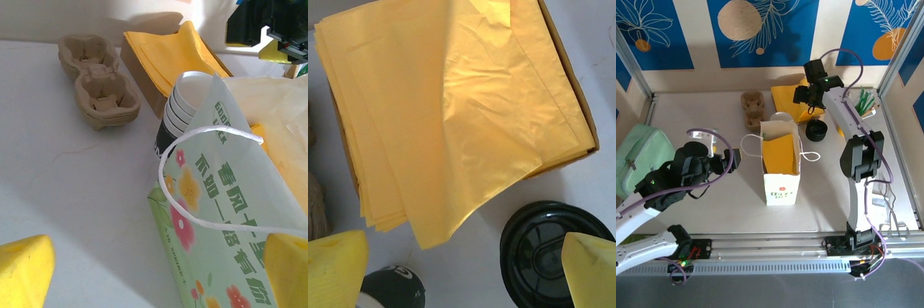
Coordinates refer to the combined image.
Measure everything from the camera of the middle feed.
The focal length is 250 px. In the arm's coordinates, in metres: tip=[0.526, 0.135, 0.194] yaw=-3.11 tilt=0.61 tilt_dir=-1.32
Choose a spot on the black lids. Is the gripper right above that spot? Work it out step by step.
Black lids: pixel (550, 250)
Going straight down, the gripper lands at: (489, 207)
Error right in the picture ≈ 0.053 m
Error up in the picture ≈ -0.031 m
Picture right, in the arm's axes = (cos(yaw), sin(yaw)) = (cos(-3.11), sin(-3.11)) = (-1.000, -0.032)
Picture up, in the arm's axes = (-sin(yaw), cos(yaw)) = (0.032, -1.000)
Move = error right · picture right + error up · picture up = 0.053 · (-1.000, -0.032) + (-0.031) · (0.032, -1.000) = (-0.054, 0.029) m
Target = tip + move = (0.526, 0.135) + (-0.054, 0.029) = (0.472, 0.164) m
Distance to move = √((-0.054)² + 0.029²) = 0.061 m
Lined up (within 0.02 m)? 0.061 ≥ 0.02, so no
